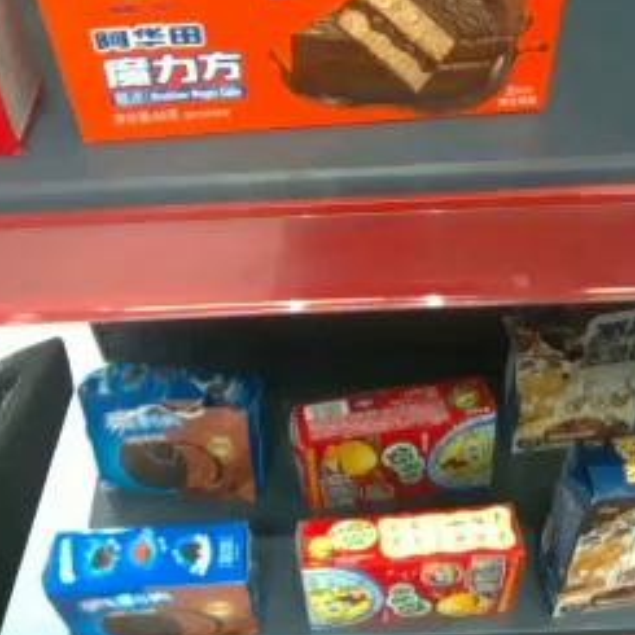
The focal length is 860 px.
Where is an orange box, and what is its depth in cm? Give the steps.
Position in the image: (219, 40)
Endpoints: (55, 45), (555, 45)
Size in the image = 555 - 55 = 500 px
Physical size ≈ 16.4 cm
Distance = focal length * physical size / size in the image = 860 * 16.4 / 500 = 28.2 cm
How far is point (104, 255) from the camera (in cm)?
29.2
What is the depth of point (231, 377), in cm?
62.9
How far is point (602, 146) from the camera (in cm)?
29.7
